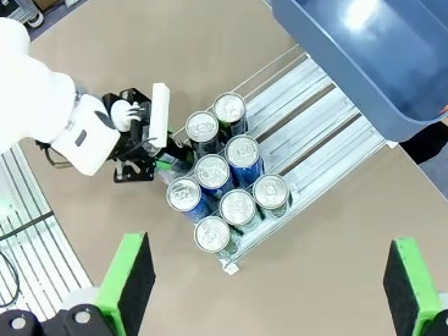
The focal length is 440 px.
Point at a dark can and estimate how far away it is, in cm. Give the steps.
Location: (202, 125)
Edge pixels: (188, 137), (218, 130)
Apparent size = √((218 - 188)² + (137 - 130)²) = 31 px
True size ≈ 4.8 cm
Depth = focal length × true size / apparent size = 440 × 4.8 / 31 = 68.1 cm
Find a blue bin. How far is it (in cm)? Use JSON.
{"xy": [375, 6], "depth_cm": 60.1}
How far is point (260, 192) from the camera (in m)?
0.622
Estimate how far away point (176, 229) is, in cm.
75.6
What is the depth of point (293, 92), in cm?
81.8
